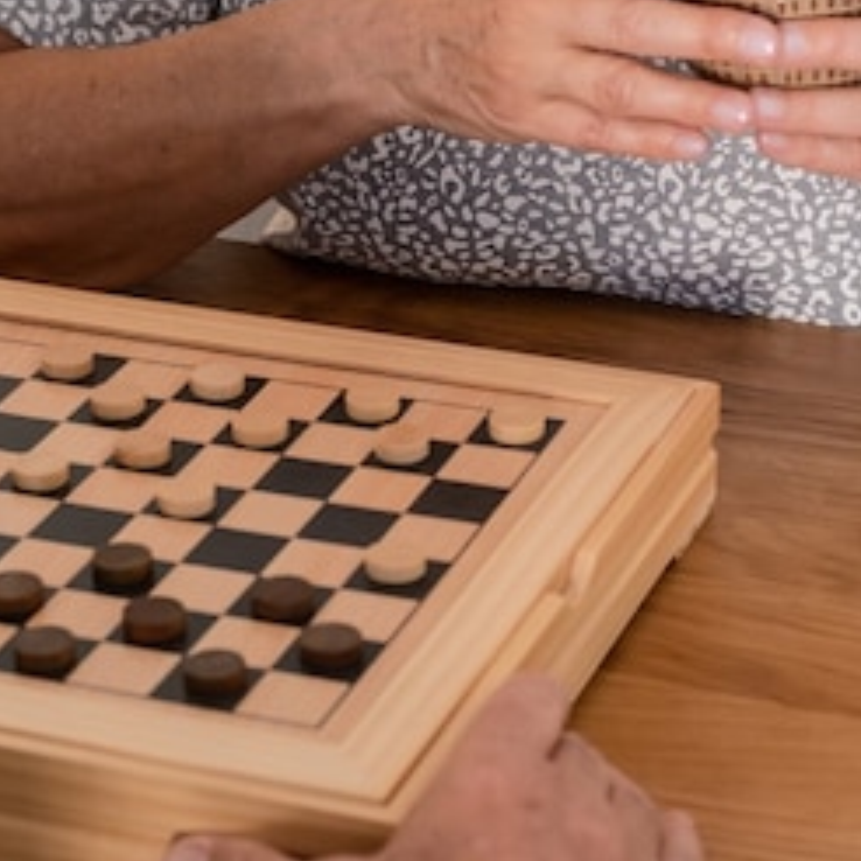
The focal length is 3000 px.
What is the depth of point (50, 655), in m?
1.223
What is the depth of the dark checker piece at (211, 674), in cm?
120.1
